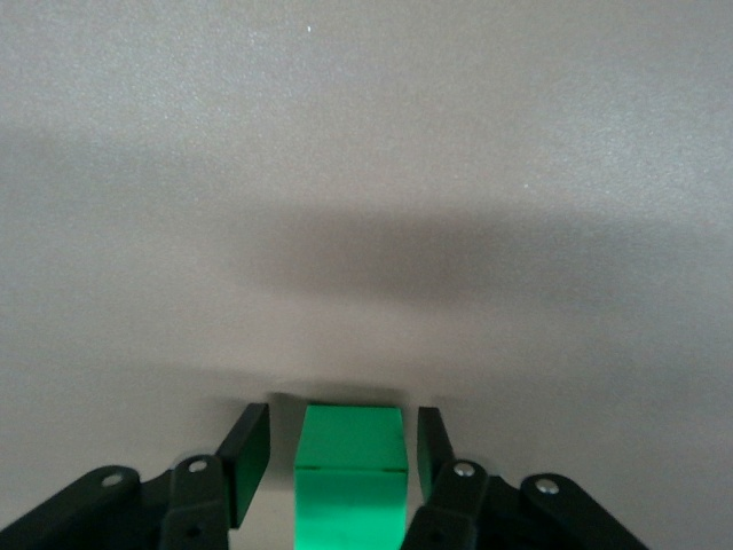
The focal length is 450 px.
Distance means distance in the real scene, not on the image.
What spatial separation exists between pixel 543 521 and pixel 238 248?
11.3 centimetres

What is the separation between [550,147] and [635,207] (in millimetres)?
34

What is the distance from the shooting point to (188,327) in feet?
0.491

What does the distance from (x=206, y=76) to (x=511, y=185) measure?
0.098m

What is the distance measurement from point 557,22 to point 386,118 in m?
0.056

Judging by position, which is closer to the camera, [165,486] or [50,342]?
[165,486]

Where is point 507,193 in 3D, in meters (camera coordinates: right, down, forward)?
(0.043, -0.027, 0.139)

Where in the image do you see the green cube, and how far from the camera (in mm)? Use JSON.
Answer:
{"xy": [349, 453], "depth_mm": 135}

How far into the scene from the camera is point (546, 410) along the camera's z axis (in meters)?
0.157

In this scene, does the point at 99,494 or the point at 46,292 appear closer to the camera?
the point at 99,494

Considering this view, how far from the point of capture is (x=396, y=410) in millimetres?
157

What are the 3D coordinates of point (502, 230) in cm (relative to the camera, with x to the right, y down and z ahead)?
(4.2, -1.6, 14.2)

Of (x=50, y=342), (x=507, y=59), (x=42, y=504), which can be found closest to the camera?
(x=42, y=504)

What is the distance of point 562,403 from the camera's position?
15.6 centimetres

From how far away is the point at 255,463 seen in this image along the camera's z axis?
5.59 inches

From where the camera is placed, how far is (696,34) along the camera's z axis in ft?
0.422

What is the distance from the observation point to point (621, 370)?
0.503 ft

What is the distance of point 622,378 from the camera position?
154mm
